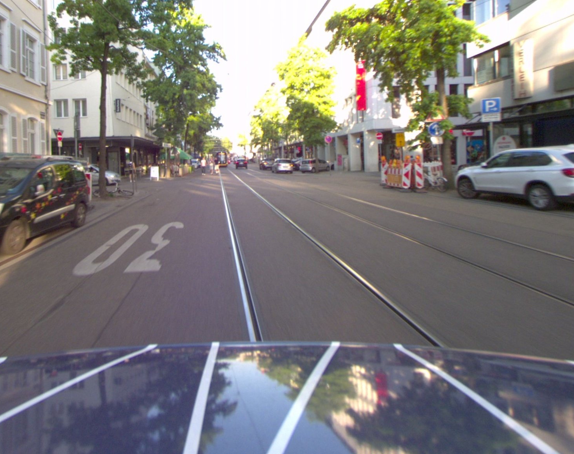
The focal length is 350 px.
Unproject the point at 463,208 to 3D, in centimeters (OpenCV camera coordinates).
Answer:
(527, -71, 1247)

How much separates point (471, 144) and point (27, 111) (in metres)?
34.2

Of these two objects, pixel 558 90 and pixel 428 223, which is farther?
pixel 558 90

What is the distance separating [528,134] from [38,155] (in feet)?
84.4

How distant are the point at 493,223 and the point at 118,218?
10.1 meters

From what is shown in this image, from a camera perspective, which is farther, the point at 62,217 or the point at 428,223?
the point at 428,223

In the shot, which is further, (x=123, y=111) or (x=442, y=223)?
(x=123, y=111)

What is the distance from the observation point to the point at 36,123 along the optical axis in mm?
15355

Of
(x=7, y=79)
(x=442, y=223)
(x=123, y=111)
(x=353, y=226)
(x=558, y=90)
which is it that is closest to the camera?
(x=353, y=226)

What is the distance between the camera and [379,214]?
10837mm

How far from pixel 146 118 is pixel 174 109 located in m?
12.8

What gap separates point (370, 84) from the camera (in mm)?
31532

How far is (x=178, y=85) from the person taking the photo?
3058 cm

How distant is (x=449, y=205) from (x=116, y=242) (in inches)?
432

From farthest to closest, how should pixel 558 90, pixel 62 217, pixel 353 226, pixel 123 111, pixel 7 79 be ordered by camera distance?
pixel 123 111
pixel 558 90
pixel 7 79
pixel 353 226
pixel 62 217

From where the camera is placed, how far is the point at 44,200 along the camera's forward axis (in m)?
6.52

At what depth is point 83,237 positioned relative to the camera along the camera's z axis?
7.79 metres

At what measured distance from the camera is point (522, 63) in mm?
16975

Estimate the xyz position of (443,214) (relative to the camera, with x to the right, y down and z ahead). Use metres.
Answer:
(4.14, -0.44, 10.99)

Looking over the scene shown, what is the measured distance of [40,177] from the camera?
6567mm

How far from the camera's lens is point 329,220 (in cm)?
978

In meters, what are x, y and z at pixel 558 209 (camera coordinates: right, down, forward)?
(6.92, -0.62, 11.08)

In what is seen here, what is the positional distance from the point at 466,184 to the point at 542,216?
10.5 feet
